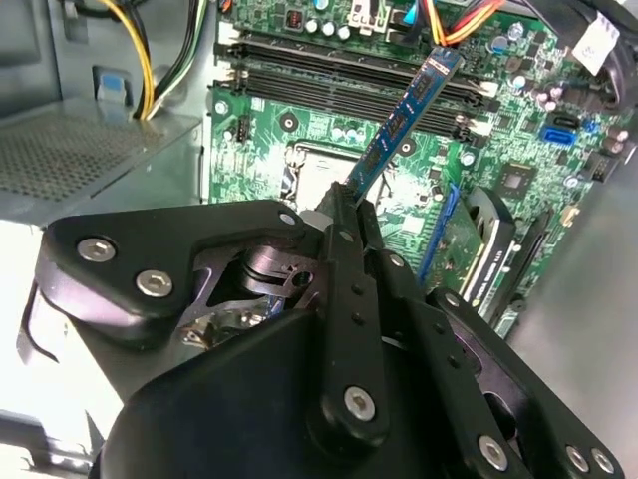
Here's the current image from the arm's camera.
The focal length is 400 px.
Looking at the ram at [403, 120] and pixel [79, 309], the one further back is the ram at [403, 120].
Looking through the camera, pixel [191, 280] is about 8.0 centimetres away.
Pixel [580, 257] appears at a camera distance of 24.8 centimetres.
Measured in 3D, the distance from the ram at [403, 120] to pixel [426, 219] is 12.8 centimetres.
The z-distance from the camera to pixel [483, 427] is 7.2 centimetres.
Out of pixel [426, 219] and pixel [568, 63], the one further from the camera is pixel [426, 219].
